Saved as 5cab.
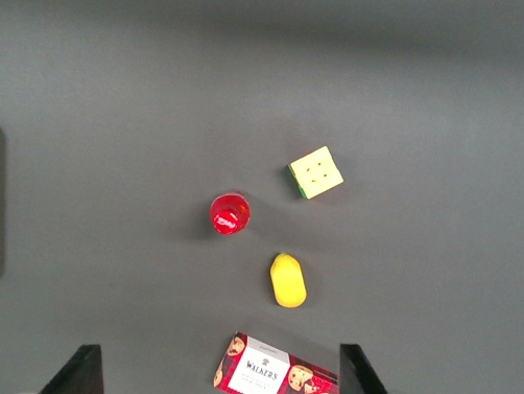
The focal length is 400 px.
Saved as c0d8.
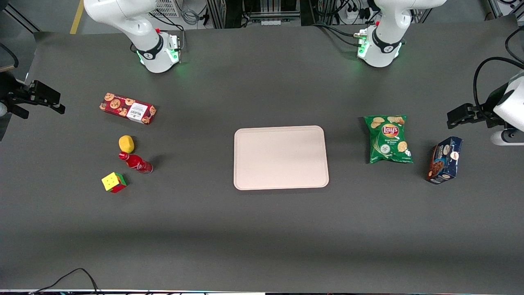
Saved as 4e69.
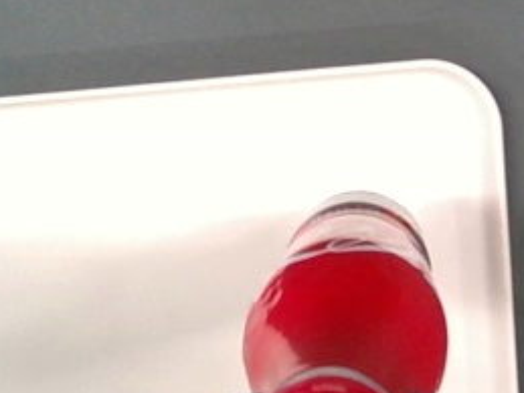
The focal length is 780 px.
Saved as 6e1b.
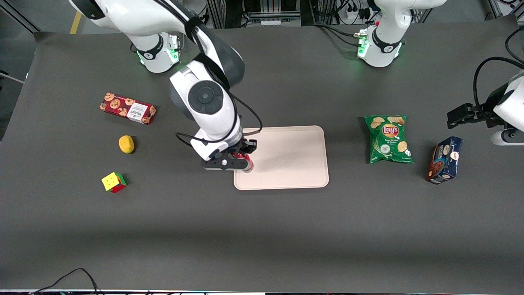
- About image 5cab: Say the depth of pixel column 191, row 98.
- 573 mm
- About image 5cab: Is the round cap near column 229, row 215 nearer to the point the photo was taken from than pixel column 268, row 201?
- Yes
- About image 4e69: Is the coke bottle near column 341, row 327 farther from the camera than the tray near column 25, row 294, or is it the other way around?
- The tray
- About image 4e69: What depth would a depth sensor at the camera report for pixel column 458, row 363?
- 356 mm
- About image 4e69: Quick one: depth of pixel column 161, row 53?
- 357 mm
